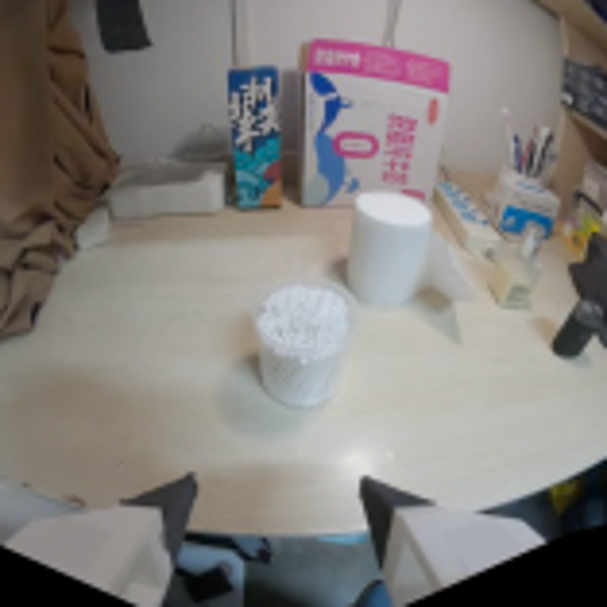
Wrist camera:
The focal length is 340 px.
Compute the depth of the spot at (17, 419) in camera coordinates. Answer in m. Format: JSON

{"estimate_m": 0.232}

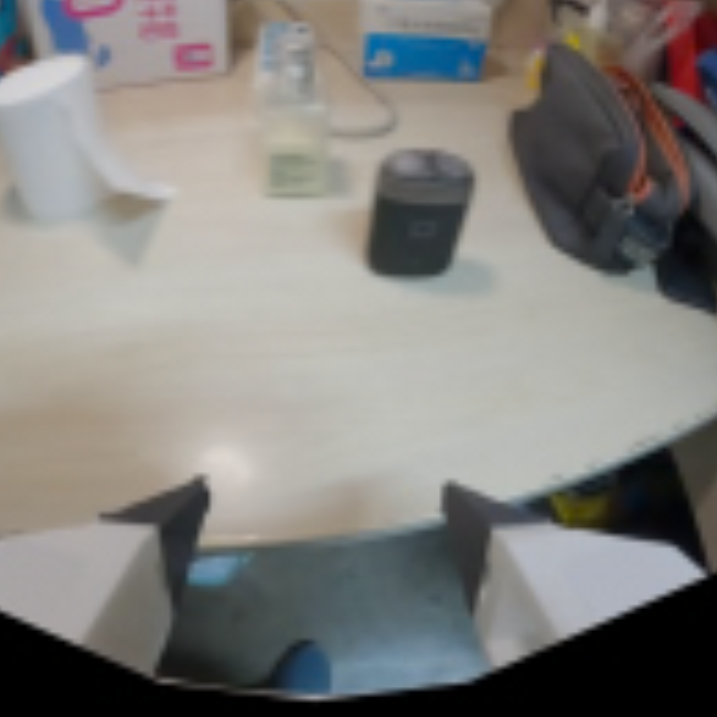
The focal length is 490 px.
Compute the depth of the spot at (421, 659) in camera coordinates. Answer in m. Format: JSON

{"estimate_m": 0.819}

